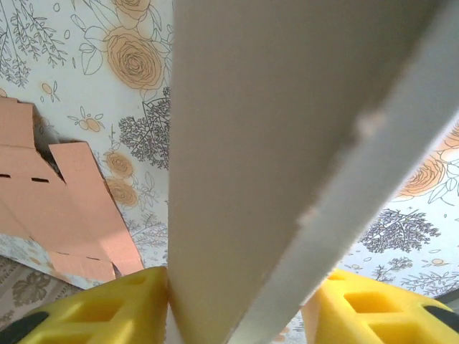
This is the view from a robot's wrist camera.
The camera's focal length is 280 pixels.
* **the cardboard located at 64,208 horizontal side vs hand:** Left
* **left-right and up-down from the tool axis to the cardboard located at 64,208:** Left by 18 centimetres, down by 9 centimetres
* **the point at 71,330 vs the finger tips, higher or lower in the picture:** Lower
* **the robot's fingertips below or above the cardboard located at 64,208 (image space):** Below
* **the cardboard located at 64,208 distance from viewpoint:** 30 centimetres
